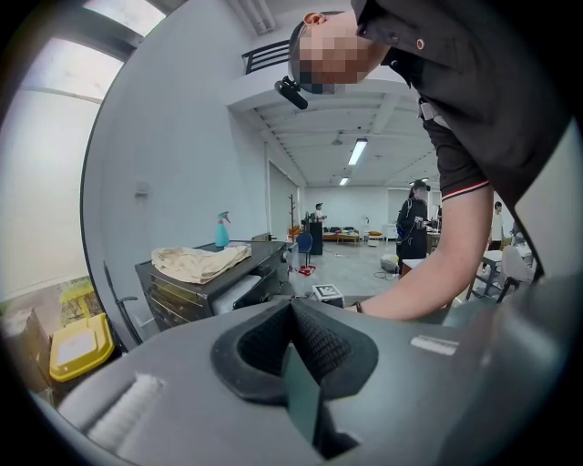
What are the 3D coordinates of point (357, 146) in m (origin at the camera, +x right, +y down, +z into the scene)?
(1.235, -1.587, 2.156)

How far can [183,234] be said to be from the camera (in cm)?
90.7

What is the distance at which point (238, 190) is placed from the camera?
5.232ft

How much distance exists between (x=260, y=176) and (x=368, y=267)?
3.143 meters

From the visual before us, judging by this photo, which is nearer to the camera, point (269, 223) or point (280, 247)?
point (280, 247)

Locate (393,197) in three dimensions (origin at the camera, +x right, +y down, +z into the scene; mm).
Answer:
(4188, -1435, 4719)

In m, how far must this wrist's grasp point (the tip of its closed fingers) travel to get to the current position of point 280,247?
0.594

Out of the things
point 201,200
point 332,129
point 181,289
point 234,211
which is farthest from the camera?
point 332,129

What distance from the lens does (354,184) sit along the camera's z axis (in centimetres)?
486.7

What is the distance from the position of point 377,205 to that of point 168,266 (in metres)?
6.036

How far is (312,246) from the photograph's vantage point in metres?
4.380

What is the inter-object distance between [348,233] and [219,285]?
5642 millimetres

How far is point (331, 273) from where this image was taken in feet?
9.607

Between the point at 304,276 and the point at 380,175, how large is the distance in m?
5.373

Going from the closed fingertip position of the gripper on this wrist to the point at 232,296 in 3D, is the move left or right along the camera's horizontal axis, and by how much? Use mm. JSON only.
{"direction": "left", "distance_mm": 153}

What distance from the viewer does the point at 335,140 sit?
79.75 inches

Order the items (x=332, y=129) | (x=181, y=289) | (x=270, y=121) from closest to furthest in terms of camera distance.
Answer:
(x=181, y=289)
(x=270, y=121)
(x=332, y=129)

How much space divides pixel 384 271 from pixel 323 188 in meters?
3.591

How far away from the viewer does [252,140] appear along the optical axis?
6.025 feet

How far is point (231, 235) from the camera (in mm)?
1501

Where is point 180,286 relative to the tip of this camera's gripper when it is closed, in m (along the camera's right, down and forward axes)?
(-0.283, 0.082, 0.165)

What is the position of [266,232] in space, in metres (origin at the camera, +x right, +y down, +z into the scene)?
(-0.441, 0.006, 2.431)

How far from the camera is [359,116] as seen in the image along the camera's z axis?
169.7 centimetres

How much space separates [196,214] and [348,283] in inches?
103.38

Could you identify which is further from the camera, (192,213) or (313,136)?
(313,136)

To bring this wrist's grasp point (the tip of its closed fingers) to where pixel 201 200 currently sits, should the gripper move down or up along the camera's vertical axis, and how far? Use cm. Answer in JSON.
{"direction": "up", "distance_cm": 33.4}

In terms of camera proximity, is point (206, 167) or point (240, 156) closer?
point (206, 167)
